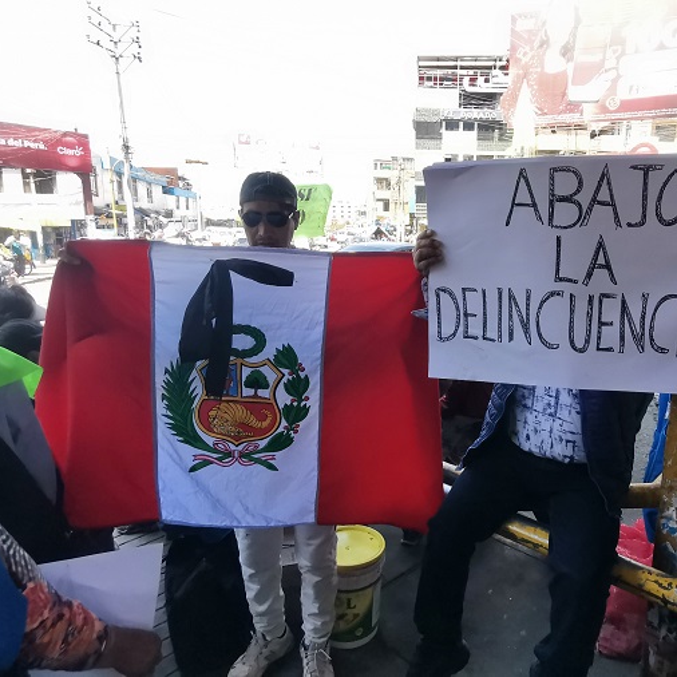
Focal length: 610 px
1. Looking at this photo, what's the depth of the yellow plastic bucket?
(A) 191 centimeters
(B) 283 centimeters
A
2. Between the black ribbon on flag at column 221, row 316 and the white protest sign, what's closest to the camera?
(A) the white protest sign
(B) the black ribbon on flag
A
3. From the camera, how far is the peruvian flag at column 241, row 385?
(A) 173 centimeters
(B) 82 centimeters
A
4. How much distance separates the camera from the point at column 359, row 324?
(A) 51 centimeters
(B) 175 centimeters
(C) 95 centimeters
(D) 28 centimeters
B
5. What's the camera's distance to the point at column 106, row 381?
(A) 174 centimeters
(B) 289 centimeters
A
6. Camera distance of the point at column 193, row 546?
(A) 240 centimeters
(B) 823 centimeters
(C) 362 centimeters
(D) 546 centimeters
A
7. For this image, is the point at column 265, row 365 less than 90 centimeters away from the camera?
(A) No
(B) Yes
A
